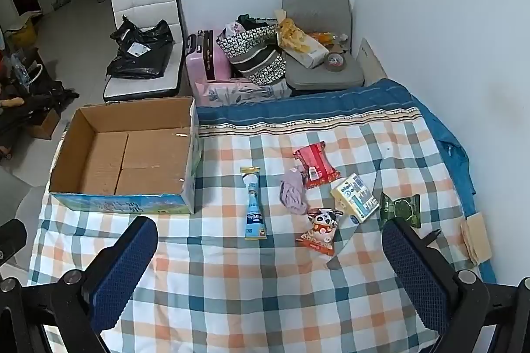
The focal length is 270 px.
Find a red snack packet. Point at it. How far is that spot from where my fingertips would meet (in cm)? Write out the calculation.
Where the fingertips would meet: pixel (272, 215), depth ≈ 12.9 cm
Red snack packet: pixel (319, 172), depth ≈ 60.8 cm
Ahead = object depth − fingertip depth = 60.8 − 12.9 = 47.9 cm
Right of the fingertips ≈ 11.2 cm
Down from the fingertips ≈ 3.6 cm
Distance = √(ahead² + right² + down²) = √(47.9² + 11.2² + 3.6²) = 49.3 cm
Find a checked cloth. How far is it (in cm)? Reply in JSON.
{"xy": [221, 310], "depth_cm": 43.9}
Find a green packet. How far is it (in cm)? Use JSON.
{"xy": [406, 208], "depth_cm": 55.6}
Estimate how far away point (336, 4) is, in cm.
134.1
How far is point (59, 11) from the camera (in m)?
3.040
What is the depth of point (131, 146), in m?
0.655
